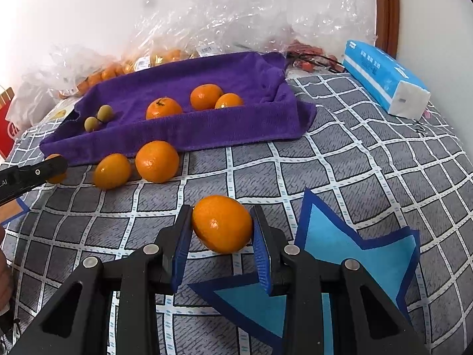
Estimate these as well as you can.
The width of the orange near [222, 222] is 1.4 inches.
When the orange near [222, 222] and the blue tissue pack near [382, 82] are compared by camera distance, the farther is the blue tissue pack.
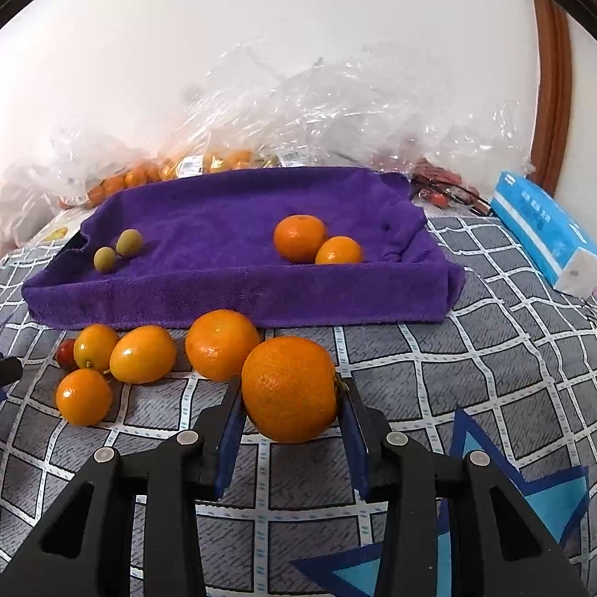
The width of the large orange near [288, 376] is 1.3 inches.
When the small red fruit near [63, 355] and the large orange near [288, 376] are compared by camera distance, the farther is the small red fruit.
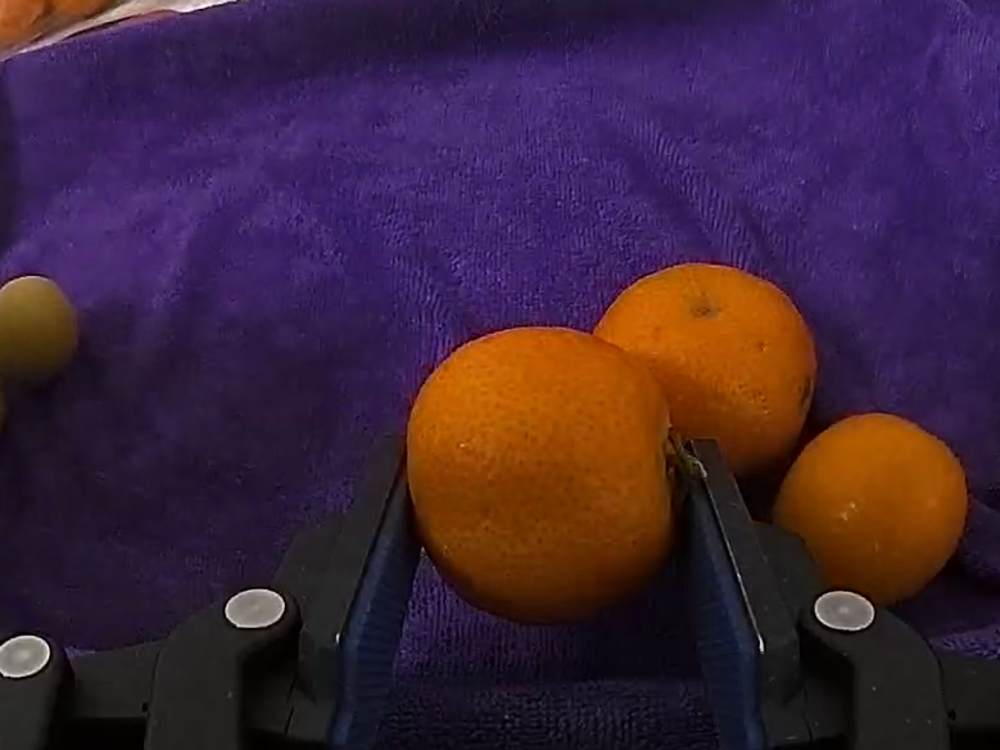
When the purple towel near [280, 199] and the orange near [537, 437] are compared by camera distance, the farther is the purple towel.
